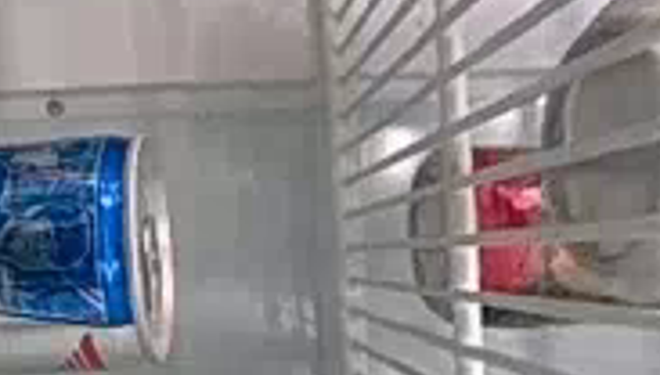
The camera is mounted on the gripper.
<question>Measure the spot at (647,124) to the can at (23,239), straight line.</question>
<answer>Somewhere around 11.8 cm.</answer>
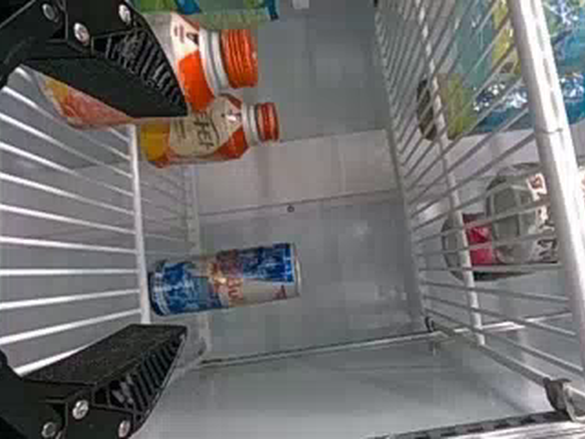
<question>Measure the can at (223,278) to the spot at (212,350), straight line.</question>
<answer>Somewhere around 19.6 cm.</answer>
